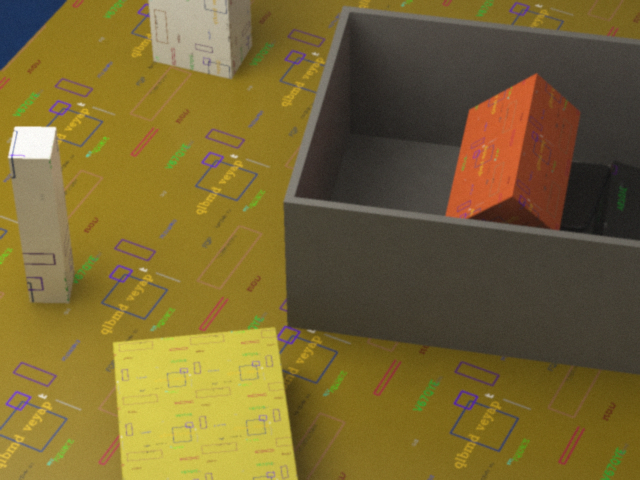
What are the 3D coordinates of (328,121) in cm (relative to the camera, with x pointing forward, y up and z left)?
(219.6, 11.9, -0.9)

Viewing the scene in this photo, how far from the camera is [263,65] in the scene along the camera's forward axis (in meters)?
2.447

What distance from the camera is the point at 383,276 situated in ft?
6.832

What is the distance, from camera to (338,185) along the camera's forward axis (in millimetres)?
2300

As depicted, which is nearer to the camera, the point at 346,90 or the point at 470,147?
the point at 470,147

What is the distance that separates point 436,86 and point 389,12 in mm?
101

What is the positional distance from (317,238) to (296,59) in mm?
440

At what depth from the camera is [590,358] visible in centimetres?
210.5

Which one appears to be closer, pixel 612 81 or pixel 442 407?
pixel 442 407

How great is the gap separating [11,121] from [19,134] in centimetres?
31.8

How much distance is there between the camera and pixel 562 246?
2.009 metres

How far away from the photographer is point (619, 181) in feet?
7.305

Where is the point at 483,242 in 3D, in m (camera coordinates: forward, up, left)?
(2.025, -0.002, -0.152)

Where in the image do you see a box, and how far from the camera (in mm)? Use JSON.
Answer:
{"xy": [516, 157], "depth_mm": 2074}

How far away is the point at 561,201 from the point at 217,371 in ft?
1.209

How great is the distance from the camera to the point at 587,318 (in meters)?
2.068

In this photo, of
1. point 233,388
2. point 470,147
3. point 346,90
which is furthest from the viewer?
point 346,90

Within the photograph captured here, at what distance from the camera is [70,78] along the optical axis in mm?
2435
